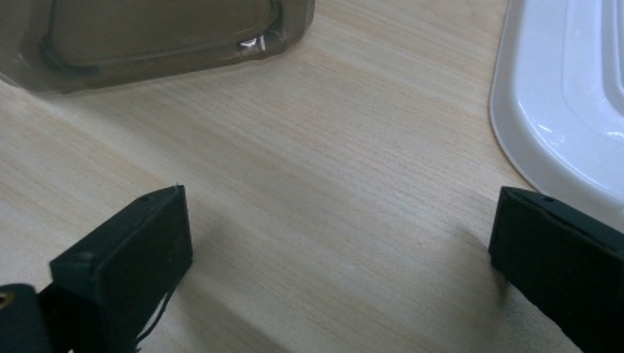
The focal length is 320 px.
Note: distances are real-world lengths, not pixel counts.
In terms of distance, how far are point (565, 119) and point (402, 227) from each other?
0.065 meters

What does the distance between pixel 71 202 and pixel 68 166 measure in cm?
1.5

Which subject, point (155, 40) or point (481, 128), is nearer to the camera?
point (481, 128)

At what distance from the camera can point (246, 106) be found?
4.85 inches

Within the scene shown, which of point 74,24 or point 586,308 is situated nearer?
point 586,308

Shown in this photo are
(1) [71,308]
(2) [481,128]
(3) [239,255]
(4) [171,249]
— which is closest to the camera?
(1) [71,308]

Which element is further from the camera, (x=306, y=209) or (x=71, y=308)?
(x=306, y=209)

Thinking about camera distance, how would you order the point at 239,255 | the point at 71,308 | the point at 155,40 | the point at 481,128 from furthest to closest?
the point at 155,40, the point at 481,128, the point at 239,255, the point at 71,308

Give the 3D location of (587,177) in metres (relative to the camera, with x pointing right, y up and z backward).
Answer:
(0.083, 0.000, -0.095)

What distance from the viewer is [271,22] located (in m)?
0.145

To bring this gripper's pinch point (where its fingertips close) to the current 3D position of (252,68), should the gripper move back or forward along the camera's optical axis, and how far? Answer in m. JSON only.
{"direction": "forward", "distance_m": 0.020}

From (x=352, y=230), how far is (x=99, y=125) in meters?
0.101

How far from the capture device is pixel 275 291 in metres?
0.092

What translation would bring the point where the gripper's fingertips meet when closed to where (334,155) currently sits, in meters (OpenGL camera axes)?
(0.000, 0.016, -0.001)

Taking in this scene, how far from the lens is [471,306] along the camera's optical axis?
91 mm

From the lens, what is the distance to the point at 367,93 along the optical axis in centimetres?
12.6

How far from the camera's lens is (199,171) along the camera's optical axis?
11.0 cm

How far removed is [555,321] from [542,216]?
0.023 m

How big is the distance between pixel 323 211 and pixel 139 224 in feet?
0.183

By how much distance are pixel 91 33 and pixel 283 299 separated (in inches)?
5.65

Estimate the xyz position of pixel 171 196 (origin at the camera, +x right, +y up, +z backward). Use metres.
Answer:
(-0.033, -0.004, -0.075)

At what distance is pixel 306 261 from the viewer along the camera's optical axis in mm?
97

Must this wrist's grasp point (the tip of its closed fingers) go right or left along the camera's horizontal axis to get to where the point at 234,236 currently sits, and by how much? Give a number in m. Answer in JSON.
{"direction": "left", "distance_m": 0.033}

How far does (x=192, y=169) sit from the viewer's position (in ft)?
0.363

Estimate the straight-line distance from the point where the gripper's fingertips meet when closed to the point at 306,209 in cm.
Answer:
1.3

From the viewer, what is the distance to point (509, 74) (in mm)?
116

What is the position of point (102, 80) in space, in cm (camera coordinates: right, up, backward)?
(-8.4, 3.9, -12.8)
